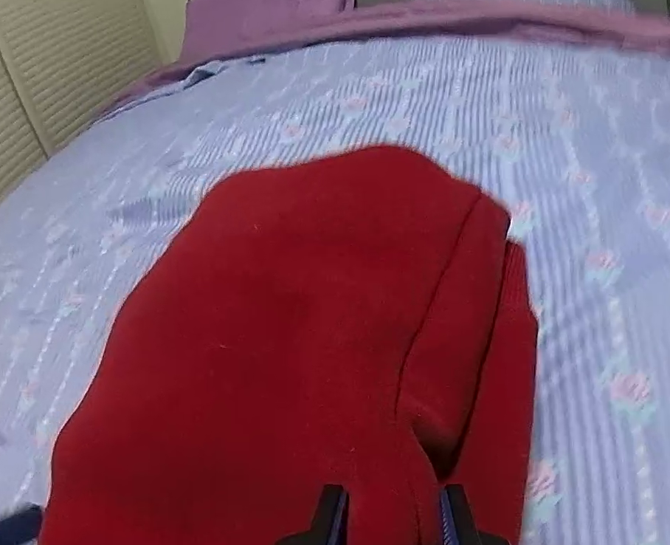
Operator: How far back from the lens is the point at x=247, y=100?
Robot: Its depth is about 630 mm.
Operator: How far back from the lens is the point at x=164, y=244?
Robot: Its depth is about 364 mm.
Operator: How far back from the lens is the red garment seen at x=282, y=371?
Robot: Its depth is about 147 mm.
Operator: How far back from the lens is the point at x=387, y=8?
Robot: Its depth is about 1016 mm.
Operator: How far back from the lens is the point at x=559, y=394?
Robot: Its depth is about 176 mm.
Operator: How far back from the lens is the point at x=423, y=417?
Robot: Its depth is about 128 mm.
